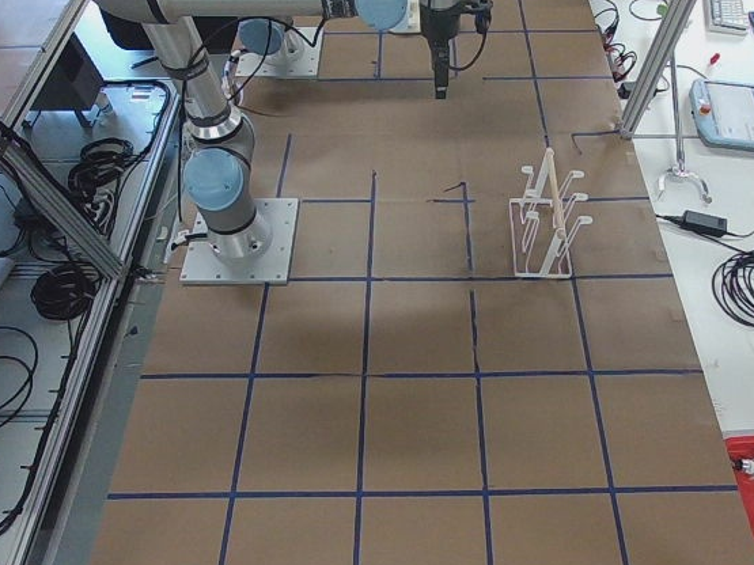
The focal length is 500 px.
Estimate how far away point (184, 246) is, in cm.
122.1
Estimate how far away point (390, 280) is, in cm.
118.2
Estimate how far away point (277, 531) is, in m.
0.916
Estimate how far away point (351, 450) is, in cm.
98.4
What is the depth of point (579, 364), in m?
1.071
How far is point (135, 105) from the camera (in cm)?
246.3
